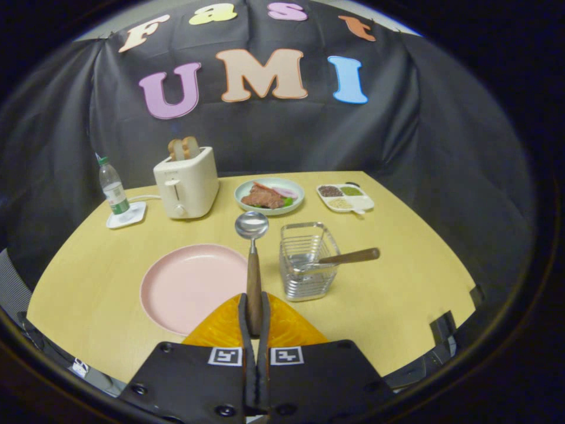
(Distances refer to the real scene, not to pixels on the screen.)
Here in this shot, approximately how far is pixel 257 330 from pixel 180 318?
0.740 ft

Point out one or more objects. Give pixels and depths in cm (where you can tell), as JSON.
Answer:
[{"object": "table", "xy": [393, 306], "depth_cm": 25.3}, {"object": "wire cutlery holder", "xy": [305, 268]}, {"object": "fork", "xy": [340, 257], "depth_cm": 22.4}, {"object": "bare pink plate", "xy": [188, 285], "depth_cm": 29.3}, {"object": "food plate", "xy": [268, 196], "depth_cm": 51.4}, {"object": "toaster", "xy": [186, 182], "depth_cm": 41.8}]

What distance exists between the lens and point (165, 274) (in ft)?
0.994

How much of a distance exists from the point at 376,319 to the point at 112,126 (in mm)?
1218

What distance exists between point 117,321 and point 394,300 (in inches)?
19.90

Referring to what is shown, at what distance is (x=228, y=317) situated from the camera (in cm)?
9.8

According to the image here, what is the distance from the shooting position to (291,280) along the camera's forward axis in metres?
0.252

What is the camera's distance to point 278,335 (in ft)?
0.263

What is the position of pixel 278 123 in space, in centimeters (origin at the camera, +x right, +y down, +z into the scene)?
(-0.4, -43.4, 74.4)

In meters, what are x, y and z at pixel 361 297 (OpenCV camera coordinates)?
(0.142, 0.165, 0.282)

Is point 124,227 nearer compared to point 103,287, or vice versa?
point 103,287

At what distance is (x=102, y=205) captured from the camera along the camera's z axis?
0.554 meters

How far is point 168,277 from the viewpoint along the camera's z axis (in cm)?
30.0

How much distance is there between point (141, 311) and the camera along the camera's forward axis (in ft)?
0.748

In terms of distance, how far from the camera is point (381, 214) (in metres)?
0.511

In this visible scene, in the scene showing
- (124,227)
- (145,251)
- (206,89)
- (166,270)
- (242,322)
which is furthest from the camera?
(206,89)

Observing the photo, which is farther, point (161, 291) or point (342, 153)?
point (342, 153)

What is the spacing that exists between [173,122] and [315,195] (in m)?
0.691
